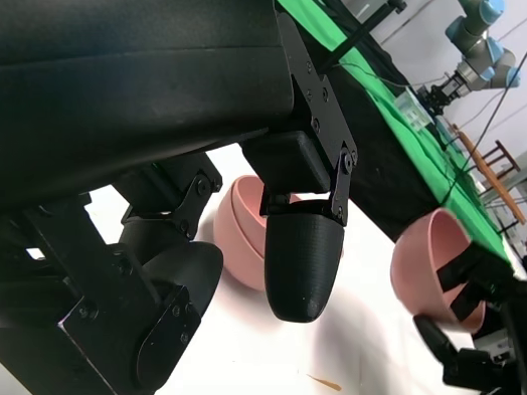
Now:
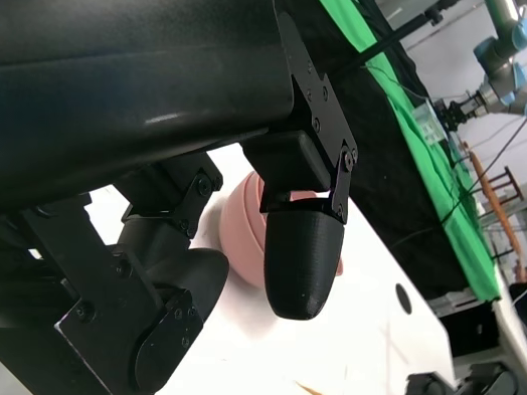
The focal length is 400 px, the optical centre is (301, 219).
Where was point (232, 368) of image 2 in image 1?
[242, 369]
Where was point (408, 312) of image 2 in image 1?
hidden
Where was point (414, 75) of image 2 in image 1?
[391, 66]
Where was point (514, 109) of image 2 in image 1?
[496, 83]
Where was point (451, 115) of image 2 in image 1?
[434, 99]
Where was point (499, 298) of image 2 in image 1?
[512, 271]
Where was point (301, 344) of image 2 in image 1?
[310, 339]
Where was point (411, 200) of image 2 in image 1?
[407, 188]
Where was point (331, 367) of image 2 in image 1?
[345, 358]
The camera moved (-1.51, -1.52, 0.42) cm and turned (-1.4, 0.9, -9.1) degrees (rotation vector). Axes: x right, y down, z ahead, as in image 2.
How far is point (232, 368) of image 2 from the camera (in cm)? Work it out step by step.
In image 1: (242, 369)
Lens distortion: small
Without the rotation = (242, 369) rotated by (1.4, -0.9, 9.1) degrees = (214, 347)
Shift in y = 347 - 368 = -21 px
Pixels from centre = 347 - 219 = 128 px
Depth = (focal length × move down - pixels from centre × move ahead) / shift = (400 × (-1.52) - 128 × 0.42) / (-21) = (-608 - 53.76) / (-21) = -661.76 / (-21) = 31.5 cm
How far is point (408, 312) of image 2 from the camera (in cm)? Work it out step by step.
In image 1: hidden, so can't triangulate
Estimated depth ≈ 69.1 cm
